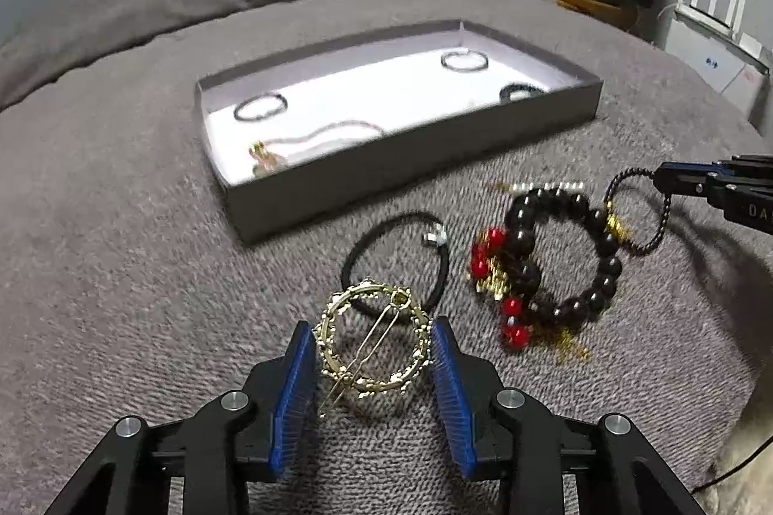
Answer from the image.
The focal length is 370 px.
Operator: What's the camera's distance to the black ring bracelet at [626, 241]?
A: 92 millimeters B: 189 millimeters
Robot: B
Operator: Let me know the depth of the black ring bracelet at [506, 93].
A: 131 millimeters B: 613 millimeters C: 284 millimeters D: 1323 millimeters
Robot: C
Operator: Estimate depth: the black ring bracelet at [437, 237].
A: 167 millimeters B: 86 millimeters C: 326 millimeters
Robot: A
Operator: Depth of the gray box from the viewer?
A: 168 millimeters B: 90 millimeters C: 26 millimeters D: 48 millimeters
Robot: A
